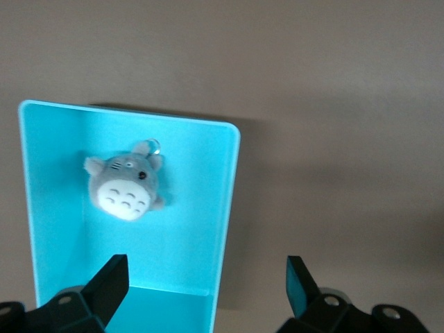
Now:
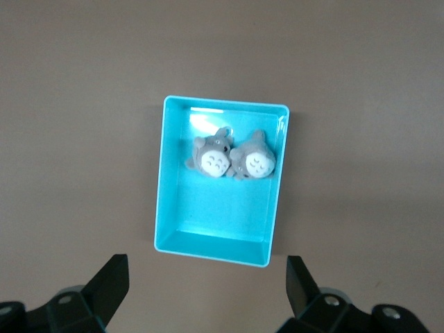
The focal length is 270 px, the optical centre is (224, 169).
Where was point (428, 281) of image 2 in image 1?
out of view
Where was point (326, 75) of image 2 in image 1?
[304, 62]
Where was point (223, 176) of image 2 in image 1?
[147, 212]
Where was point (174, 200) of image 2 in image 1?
[79, 243]
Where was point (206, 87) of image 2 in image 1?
[114, 74]
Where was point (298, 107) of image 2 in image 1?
[259, 112]
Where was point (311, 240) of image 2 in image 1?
[272, 291]
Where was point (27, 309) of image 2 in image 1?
on the gripper
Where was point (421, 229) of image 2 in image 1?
[415, 279]
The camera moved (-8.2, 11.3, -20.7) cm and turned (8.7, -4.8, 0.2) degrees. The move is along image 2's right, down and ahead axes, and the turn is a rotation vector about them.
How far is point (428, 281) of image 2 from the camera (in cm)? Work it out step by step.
Match in image 1: out of view, so can't triangulate
Depth ≈ 60.7 cm
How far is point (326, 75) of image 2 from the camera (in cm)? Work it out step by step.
Match in image 1: (304, 62)
Lens distortion: small
Without the rotation = (304, 62) rotated by (-8.7, 4.8, -0.2) degrees = (325, 105)
Disparity in y = 105 - 75 = 30 px
Pixels from centre = 105 - 169 = -64 px
Depth = (focal length * move down - pixels from centre * move ahead) / disparity = (270 * 11.3 - (-64) * (-20.7)) / 30 = (3051 - 1324.8) / 30 = 1726.2 / 30 = 57.5 cm
